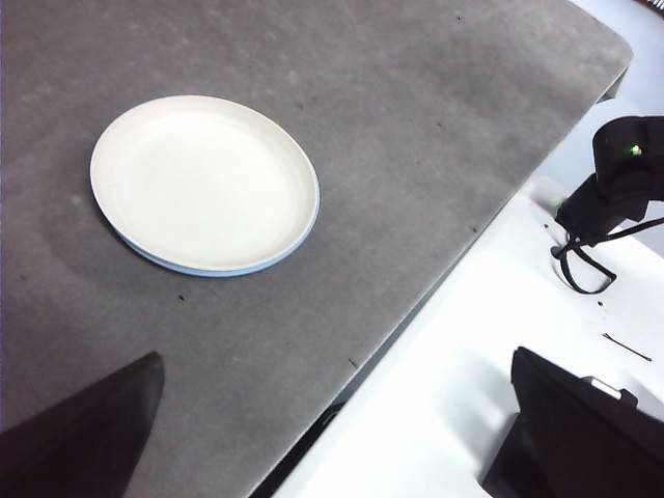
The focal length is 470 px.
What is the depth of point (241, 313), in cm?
41.0
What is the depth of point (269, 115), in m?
0.539
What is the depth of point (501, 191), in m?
0.571
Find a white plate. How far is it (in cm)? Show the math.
Location: (209, 189)
Edge pixels: (91, 185), (317, 185)
Span in pixels = 317 - 91 = 226 px
Actual span: about 20.7 cm
Distance from the camera = focal length * actual span / span in pixels = 470 * 20.7 / 226 = 43.0 cm
